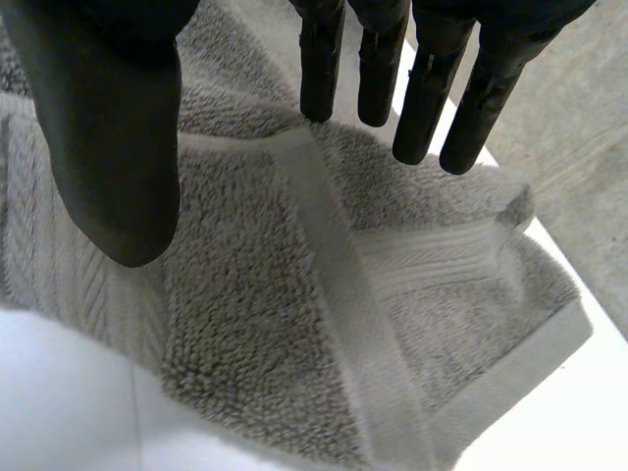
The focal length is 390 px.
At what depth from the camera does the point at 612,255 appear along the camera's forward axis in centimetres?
46.9

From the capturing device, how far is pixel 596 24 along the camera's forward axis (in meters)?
0.51

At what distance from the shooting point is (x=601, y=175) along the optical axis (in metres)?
0.49

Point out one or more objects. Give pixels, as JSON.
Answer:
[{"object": "towel", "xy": [324, 294]}]

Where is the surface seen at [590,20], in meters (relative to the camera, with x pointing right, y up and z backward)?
(0.373, 0.283, -0.512)

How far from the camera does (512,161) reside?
571 millimetres

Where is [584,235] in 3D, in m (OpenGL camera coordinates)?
(0.353, -0.004, -0.494)

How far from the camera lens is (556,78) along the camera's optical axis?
53.6cm

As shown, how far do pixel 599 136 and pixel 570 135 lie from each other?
0.03 m

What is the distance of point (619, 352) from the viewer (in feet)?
1.30

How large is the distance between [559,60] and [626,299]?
33.1 centimetres

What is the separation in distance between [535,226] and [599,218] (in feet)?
0.24

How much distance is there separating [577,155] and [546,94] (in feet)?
0.34

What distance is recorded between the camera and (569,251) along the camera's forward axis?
1.651 feet

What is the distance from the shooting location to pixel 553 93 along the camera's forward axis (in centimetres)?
53.7
